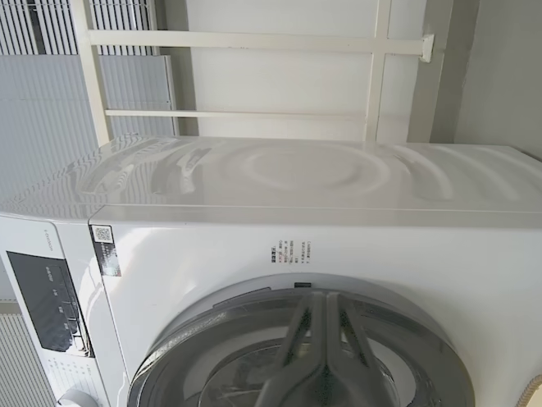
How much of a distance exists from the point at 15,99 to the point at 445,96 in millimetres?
1200

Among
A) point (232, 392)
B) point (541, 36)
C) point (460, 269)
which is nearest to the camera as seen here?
point (460, 269)

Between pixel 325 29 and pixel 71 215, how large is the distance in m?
0.876

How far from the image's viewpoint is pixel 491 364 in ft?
1.575

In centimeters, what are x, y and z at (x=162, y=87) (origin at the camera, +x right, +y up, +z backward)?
(-29.9, 32.2, -118.3)

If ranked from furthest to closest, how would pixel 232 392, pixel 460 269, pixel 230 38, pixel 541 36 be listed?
1. pixel 230 38
2. pixel 541 36
3. pixel 232 392
4. pixel 460 269

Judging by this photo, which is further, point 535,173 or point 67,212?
point 535,173

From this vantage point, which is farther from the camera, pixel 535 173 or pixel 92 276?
pixel 535 173

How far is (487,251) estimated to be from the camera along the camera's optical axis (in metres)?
0.418

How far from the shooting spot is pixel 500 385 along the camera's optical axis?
0.492m

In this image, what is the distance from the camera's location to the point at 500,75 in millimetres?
837

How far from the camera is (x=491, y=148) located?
69.3 centimetres

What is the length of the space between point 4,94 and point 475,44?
1297mm

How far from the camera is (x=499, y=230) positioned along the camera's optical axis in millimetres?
408

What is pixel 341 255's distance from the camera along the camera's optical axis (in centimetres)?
43.2

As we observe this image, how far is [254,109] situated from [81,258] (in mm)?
795

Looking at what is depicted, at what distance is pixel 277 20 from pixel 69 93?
629mm

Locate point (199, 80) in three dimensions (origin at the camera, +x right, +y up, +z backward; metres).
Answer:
(-0.193, 0.336, -1.161)

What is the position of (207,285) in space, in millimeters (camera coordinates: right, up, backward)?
(-71, -95, -460)

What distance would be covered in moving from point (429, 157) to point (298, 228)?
32.7 cm

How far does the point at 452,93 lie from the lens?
3.234 feet

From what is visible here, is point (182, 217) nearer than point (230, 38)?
Yes

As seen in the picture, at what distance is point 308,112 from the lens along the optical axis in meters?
1.156
